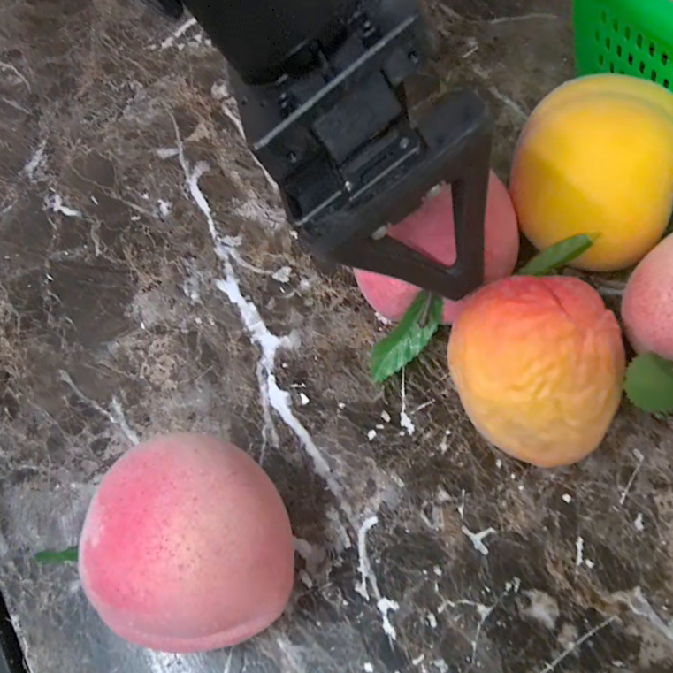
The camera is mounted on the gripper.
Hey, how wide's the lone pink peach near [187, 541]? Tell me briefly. It's about 7.5 cm across.
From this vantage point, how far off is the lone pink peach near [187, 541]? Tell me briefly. The camera is 20.0 cm from the lone pink peach near [187, 541].
